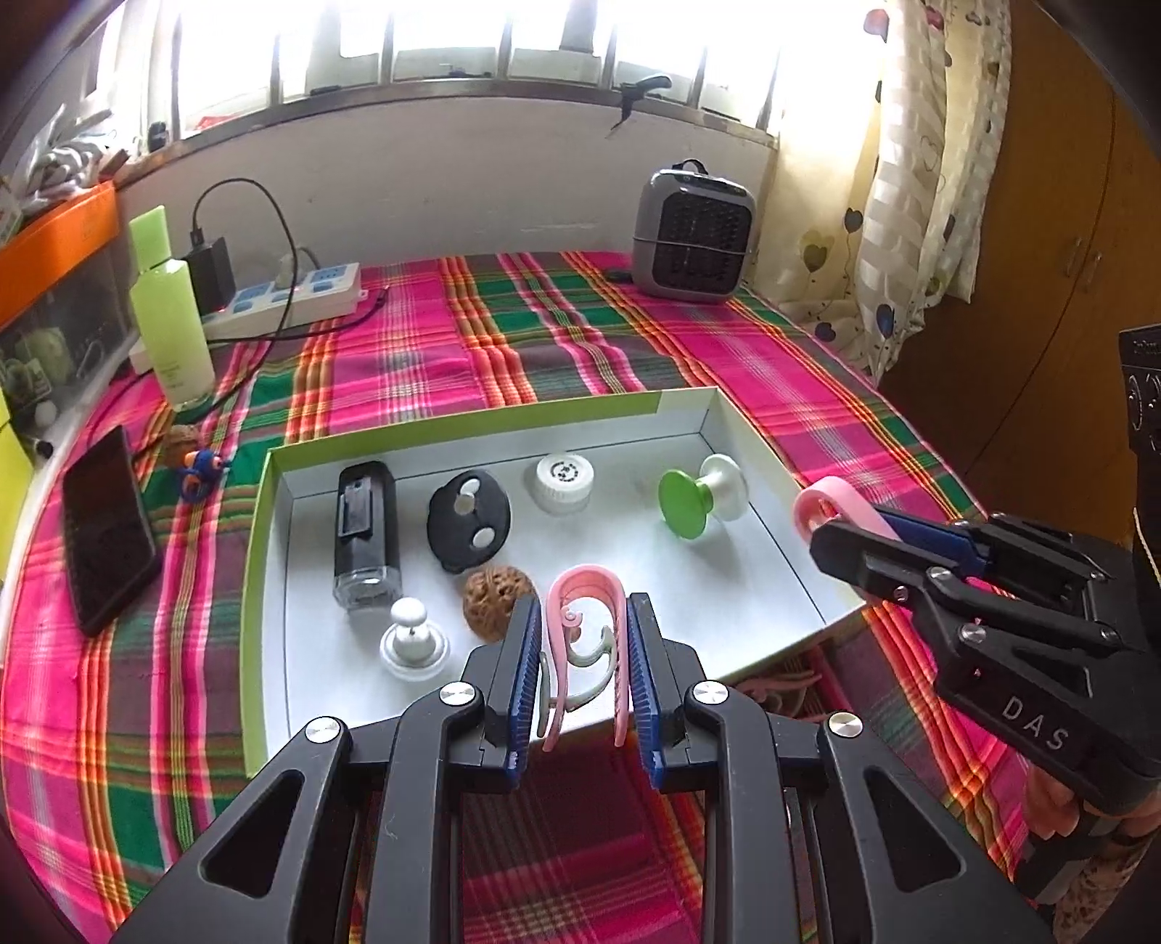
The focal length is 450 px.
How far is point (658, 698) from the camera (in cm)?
7.7
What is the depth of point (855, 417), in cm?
31.6
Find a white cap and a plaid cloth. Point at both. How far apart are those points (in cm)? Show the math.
White cap: pixel (562, 486), depth ≈ 19.8 cm
Plaid cloth: pixel (554, 335), depth ≈ 32.5 cm
Offset across the image ≈ 11.8 cm
Depth offset = 32.5 - 19.8 = 12.7 cm
Total distance = √(offset across the image² + depth offset²) = √(11.8² + 12.7²) = 17.3 cm
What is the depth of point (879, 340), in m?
0.487
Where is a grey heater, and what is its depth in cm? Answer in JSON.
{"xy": [695, 221], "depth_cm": 34.6}
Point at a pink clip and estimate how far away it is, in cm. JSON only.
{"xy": [590, 582], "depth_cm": 11.8}
